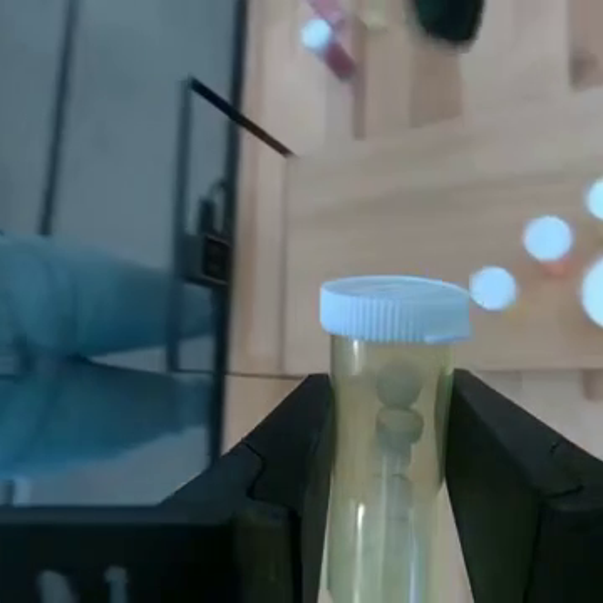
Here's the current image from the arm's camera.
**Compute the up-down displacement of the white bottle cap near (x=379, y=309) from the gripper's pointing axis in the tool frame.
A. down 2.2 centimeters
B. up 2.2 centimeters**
B

